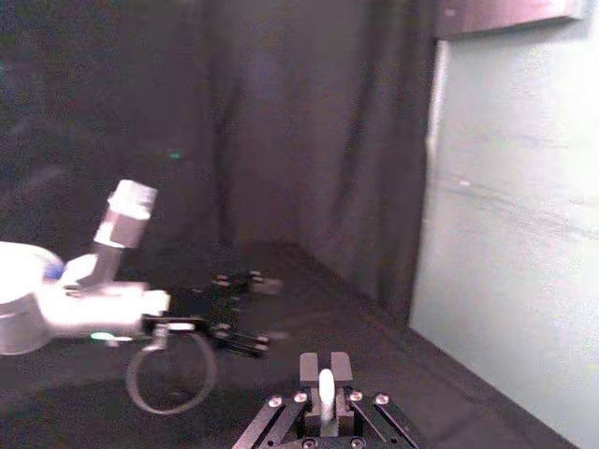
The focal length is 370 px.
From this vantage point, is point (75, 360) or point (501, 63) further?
point (501, 63)

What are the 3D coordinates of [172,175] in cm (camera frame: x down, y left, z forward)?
(-10.6, 27.1, 78.8)

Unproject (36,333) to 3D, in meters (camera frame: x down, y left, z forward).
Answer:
(0.106, 0.256, 0.356)

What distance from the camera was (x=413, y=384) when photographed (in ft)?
1.519

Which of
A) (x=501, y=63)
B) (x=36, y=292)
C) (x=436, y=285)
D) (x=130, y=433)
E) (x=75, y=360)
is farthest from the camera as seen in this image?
(x=436, y=285)

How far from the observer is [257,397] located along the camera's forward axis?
0.439 metres

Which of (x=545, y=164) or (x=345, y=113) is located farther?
(x=345, y=113)

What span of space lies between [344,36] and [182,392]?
73.6 centimetres

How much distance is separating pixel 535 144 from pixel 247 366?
63.2cm

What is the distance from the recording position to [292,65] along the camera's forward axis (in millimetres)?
785

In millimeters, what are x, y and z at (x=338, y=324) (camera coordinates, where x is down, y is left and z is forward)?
(158, -63, 588)

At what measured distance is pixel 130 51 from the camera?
0.678 metres

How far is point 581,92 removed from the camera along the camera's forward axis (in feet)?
1.967

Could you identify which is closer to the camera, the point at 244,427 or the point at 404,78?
the point at 244,427

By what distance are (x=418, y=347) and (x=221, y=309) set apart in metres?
0.299

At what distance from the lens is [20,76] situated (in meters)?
0.635

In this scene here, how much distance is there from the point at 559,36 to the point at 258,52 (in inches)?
21.34

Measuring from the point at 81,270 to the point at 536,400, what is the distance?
2.779 ft

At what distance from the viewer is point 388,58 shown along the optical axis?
808mm

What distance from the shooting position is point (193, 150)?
30.92 inches

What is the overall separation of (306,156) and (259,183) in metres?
0.128

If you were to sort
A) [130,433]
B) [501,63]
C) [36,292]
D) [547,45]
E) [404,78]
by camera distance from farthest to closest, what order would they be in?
[404,78] → [501,63] → [547,45] → [130,433] → [36,292]

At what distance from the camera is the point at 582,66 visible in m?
0.594
